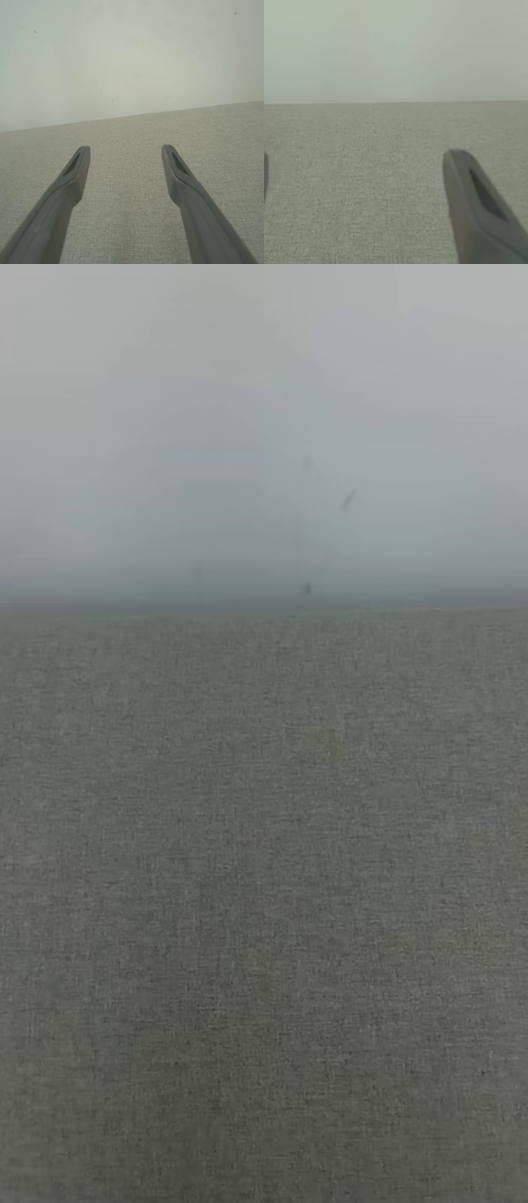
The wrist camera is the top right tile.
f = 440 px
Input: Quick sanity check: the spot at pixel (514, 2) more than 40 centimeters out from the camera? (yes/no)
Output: yes
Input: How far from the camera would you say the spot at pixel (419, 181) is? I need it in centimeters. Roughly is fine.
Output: about 33 centimeters
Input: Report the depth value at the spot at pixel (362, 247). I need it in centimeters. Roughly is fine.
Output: about 27 centimeters
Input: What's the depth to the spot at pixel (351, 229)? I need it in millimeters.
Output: about 285 millimeters
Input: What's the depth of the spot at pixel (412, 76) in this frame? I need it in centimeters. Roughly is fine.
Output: about 66 centimeters
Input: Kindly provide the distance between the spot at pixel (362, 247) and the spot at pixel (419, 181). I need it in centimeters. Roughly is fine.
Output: about 8 centimeters
